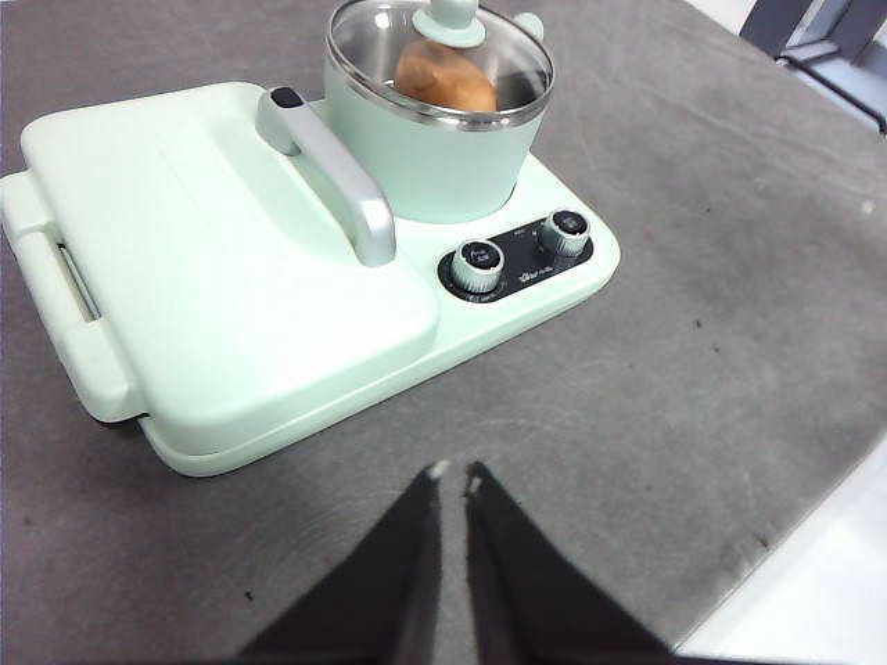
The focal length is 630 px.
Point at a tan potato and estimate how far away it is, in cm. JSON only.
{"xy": [438, 76], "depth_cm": 42.1}
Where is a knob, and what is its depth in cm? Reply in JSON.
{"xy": [478, 259], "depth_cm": 41.6}
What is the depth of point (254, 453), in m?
0.336
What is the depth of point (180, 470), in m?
0.326
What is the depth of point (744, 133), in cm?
74.6
